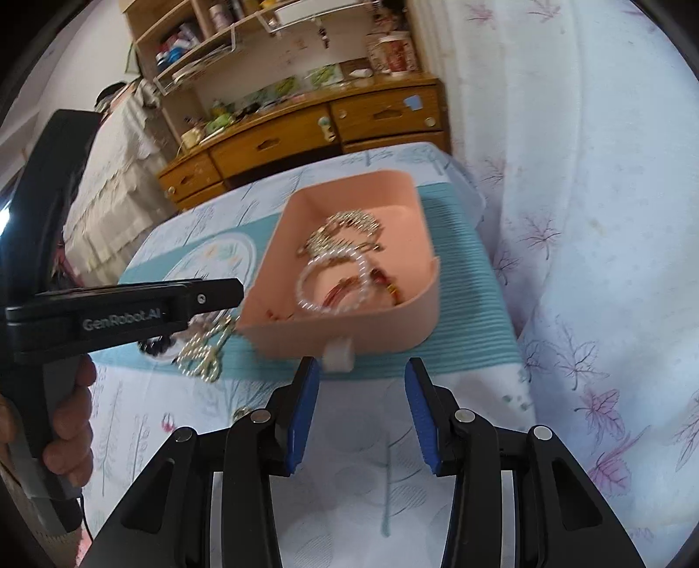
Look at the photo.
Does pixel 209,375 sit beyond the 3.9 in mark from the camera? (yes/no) Yes.
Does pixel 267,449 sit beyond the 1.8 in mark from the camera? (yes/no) Yes.
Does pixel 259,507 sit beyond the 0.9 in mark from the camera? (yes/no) Yes.
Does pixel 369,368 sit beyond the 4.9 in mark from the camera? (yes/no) Yes.
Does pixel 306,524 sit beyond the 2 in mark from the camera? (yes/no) Yes.
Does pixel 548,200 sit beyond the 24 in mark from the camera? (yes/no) No.
